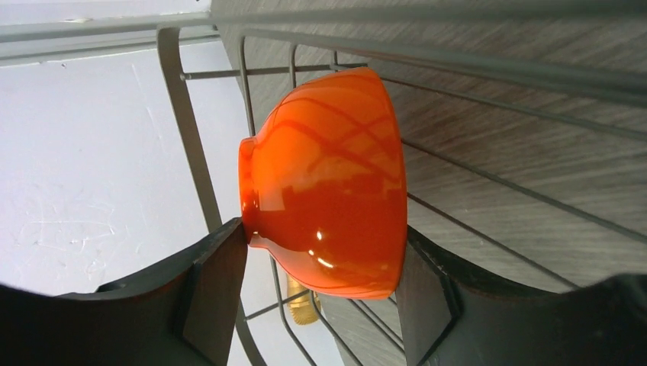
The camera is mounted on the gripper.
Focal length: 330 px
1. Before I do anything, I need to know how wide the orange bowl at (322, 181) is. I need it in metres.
0.062 m
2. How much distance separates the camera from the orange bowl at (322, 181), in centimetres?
11.0 cm
